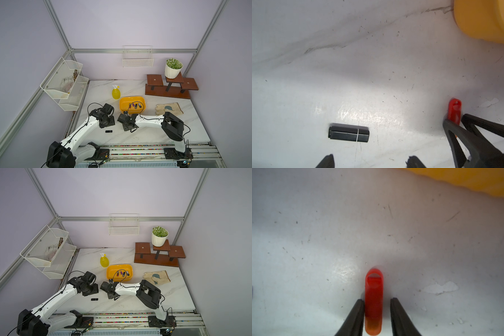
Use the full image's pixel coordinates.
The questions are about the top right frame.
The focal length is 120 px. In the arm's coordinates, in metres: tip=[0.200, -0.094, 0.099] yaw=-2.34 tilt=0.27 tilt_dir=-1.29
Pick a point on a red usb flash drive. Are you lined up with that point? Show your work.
Red usb flash drive: at (455, 106)
Spot straight below the gripper: (365, 116)
Offset right in the image ~ 0.136 m
Offset up in the image ~ 0.008 m
Image right, in the arm's axes = (cos(yaw), sin(yaw)) = (cos(-2.34), sin(-2.34)) = (-0.696, -0.718)
Image up, in the arm's axes = (-sin(yaw), cos(yaw)) = (0.718, -0.696)
Move = offset right * image right + offset up * image up = 0.136 * (-0.696, -0.718) + 0.008 * (0.718, -0.696) = (-0.089, -0.103) m
New position = tip + move = (0.200, -0.094) + (-0.089, -0.103) = (0.111, -0.197) m
Length of the move = sqrt((-0.089)**2 + (-0.103)**2) = 0.136 m
Lined up (within 0.02 m)? 0.136 >= 0.02, so no
